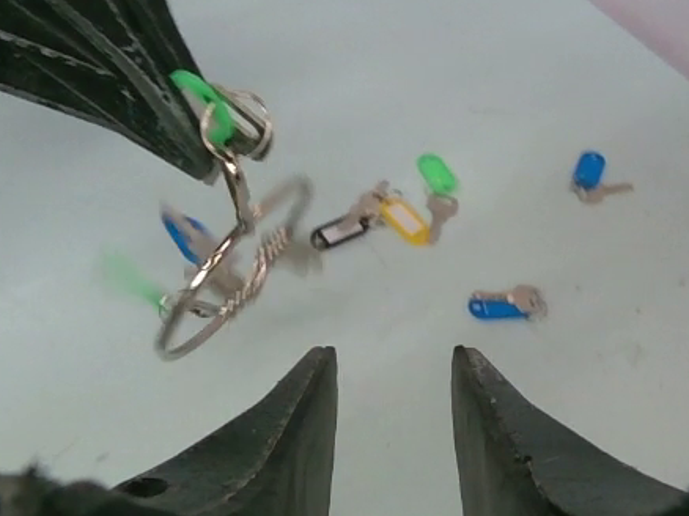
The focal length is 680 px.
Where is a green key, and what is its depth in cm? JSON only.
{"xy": [184, 79], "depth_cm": 18.0}
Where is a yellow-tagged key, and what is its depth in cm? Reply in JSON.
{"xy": [403, 217], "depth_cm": 53.1}
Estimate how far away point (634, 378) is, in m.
0.472
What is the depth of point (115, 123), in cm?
19.3
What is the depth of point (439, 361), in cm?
46.7
